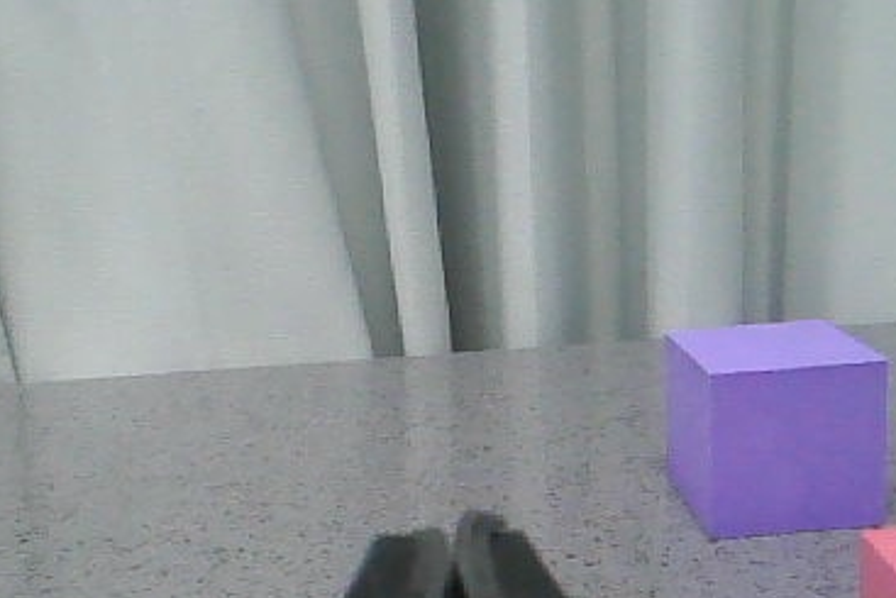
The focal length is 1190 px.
Ignore everything else; how wide is the purple block?
A. 3.6 centimeters
B. 2.5 centimeters
C. 7.7 centimeters
D. 5.3 centimeters
Answer: C
I'd like the distance from the camera to the purple block.
A. 40.2 centimeters
B. 79.9 centimeters
Answer: A
